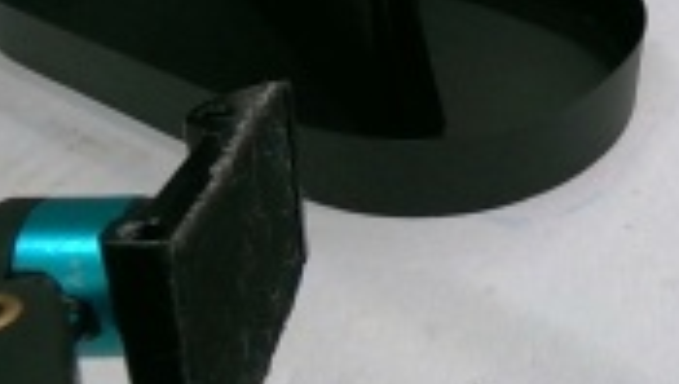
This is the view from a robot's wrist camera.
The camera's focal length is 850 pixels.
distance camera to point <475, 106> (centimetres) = 30
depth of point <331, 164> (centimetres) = 25
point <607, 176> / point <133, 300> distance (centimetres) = 21
